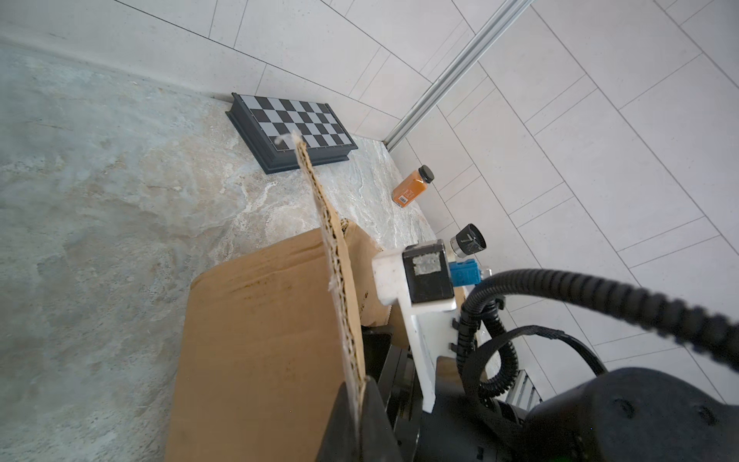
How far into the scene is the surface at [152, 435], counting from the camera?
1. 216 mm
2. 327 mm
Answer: 1
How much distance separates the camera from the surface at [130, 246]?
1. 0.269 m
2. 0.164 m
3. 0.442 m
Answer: 1
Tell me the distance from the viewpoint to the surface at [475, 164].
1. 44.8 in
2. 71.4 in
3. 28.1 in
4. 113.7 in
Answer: 3
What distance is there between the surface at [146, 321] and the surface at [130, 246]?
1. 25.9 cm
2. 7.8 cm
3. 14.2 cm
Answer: 2
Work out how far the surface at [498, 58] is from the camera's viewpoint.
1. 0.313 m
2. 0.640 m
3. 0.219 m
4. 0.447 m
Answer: 2
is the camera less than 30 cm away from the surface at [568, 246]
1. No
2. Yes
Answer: 1
